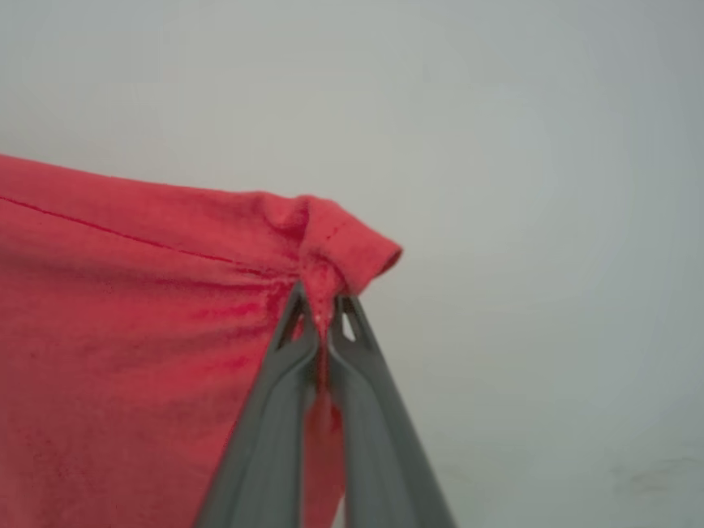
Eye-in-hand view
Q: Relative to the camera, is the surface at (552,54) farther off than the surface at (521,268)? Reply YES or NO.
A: NO
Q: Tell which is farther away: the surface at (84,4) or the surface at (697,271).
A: That's the surface at (697,271).
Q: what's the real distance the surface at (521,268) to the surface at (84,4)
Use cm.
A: My estimate is 39.3 centimetres.
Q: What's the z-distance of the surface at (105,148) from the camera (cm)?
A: Maybe 30.6 centimetres.
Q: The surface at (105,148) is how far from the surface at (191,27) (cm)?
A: That's roughly 12.0 centimetres.
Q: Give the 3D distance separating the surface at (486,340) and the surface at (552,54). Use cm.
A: Best guess: 23.0 centimetres.
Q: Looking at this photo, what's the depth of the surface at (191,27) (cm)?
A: The depth is 27.5 centimetres.
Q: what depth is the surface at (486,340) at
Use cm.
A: The depth is 36.7 centimetres.
